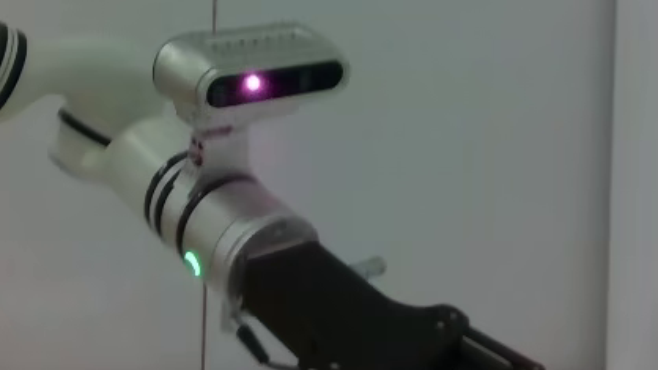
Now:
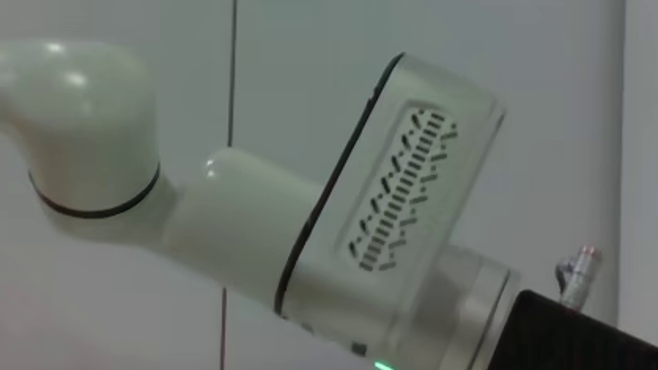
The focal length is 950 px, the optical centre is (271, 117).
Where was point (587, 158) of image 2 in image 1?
[577, 153]
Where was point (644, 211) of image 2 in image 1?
[634, 208]
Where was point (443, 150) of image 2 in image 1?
moved
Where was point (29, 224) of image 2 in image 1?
[3, 222]
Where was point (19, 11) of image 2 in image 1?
out of view
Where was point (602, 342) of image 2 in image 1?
moved
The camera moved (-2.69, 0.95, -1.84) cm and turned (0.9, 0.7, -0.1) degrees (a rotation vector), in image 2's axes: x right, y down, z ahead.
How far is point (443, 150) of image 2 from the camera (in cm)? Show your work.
Match in image 1: it moved, so can't triangulate
Depth by eye ≈ 41.0 cm
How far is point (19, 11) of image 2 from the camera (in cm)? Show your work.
Match in image 1: out of view, so can't triangulate
Depth by eye ≈ 80.8 cm
